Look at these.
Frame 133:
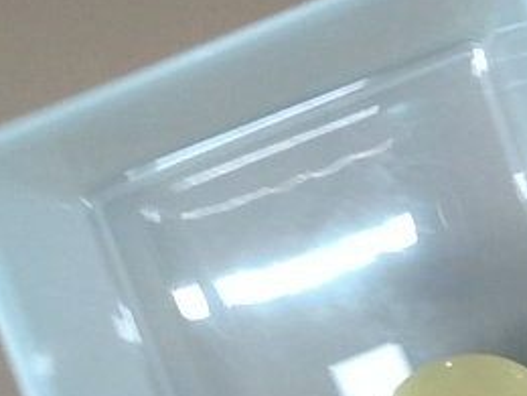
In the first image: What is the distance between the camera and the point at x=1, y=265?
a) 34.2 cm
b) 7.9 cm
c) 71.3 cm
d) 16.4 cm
a
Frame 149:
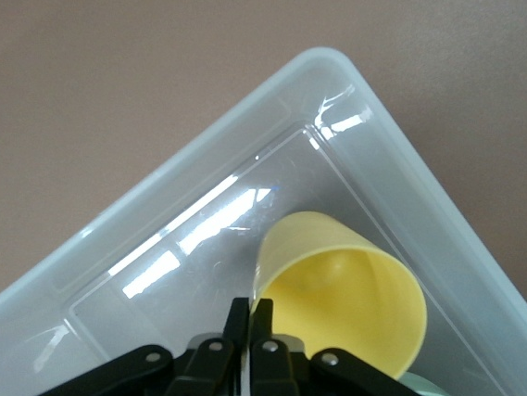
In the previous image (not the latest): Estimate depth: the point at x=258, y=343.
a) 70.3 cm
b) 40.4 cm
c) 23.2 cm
b
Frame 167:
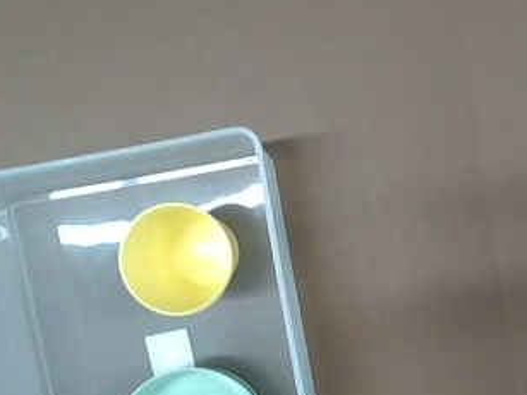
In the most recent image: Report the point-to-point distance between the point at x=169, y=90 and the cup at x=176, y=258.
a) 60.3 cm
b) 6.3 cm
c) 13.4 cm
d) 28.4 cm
c
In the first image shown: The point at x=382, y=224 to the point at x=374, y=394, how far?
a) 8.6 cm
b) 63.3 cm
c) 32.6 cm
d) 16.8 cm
a
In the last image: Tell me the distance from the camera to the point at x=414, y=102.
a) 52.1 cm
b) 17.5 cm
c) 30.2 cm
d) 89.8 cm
a
